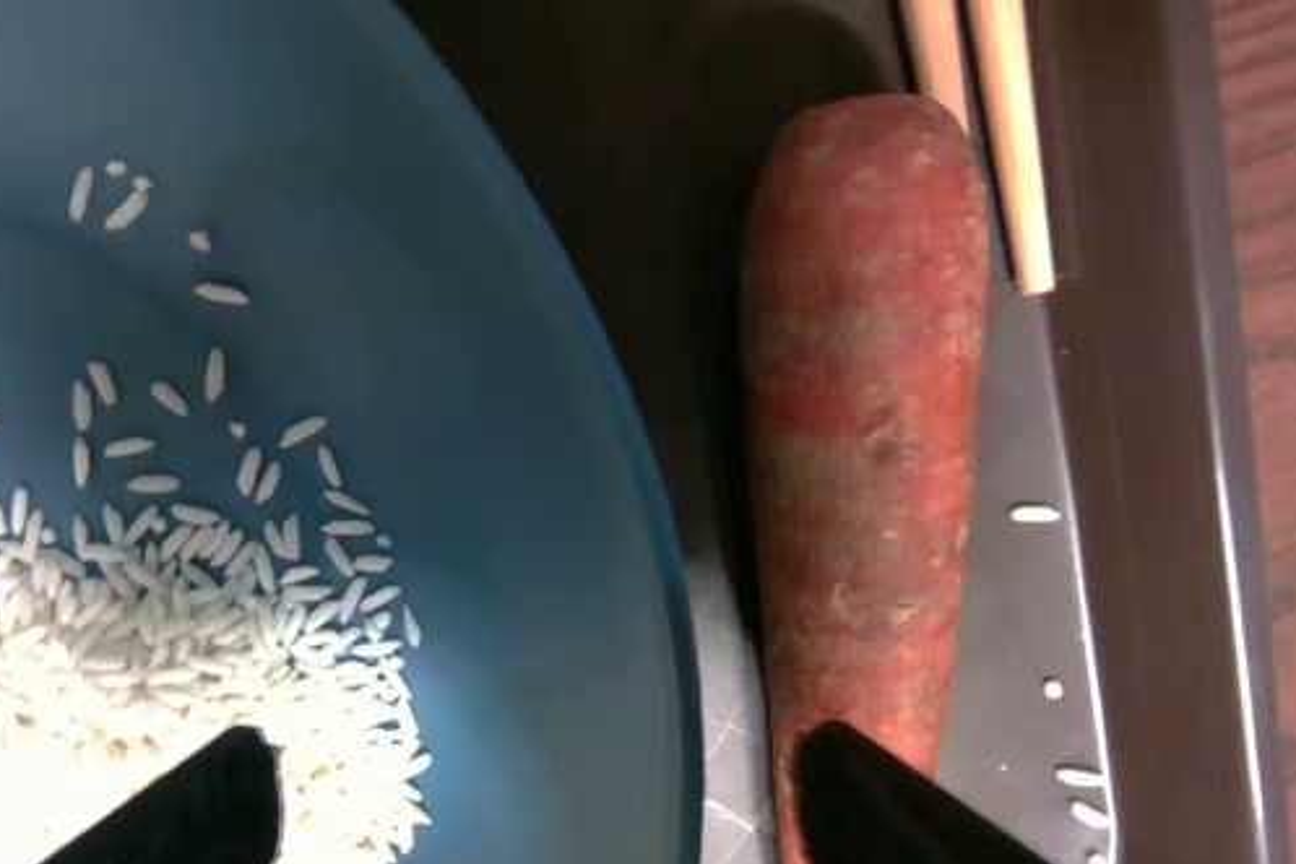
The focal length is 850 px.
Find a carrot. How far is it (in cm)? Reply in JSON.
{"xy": [867, 264], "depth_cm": 8.7}
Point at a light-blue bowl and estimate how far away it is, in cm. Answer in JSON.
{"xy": [290, 113], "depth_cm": 10.1}
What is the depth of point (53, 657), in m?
0.12
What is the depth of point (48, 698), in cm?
11.8
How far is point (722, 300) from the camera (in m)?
0.11
